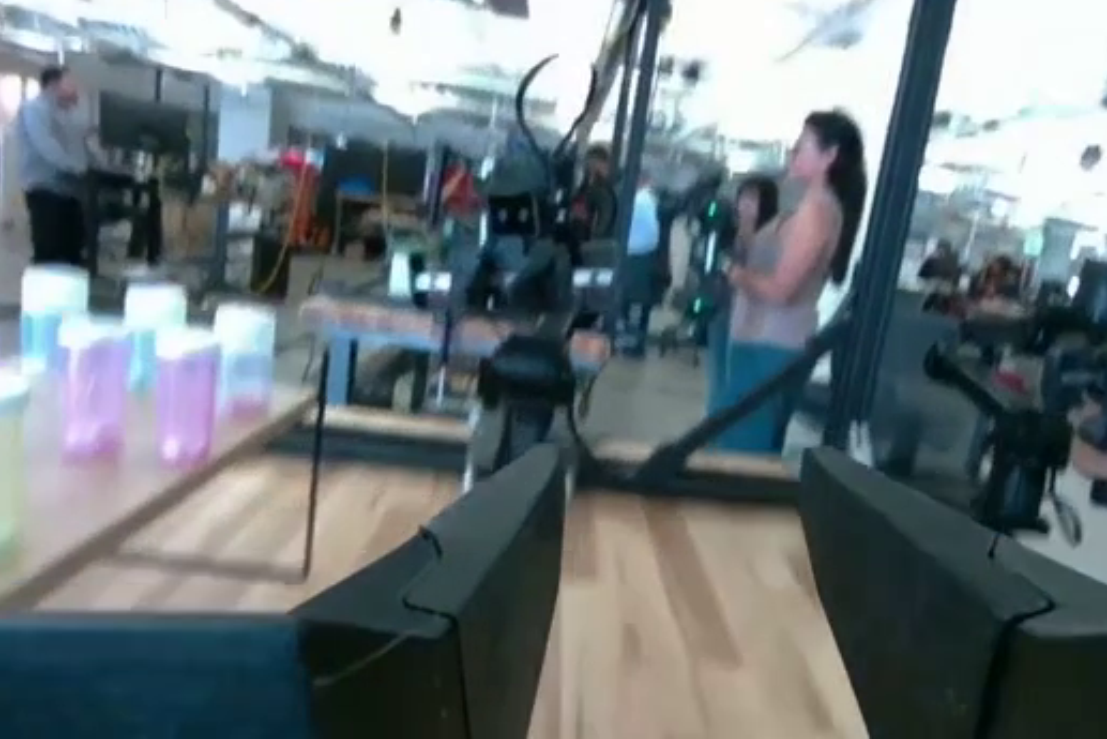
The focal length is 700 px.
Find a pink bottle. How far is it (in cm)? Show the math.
Pixel: (187, 345)
Endpoints: (182, 463), (189, 329)
Size in pixels = √((189 - 182)² + (463 - 329)²) = 134 px
Real size ≈ 6.6 cm
Depth = focal length × real size / size in pixels = 700 × 6.6 / 134 = 34.5 cm
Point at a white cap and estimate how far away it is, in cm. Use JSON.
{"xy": [153, 300], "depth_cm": 42.2}
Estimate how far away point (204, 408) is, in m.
0.34
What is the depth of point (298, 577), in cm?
51.1
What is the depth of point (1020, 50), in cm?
377.6
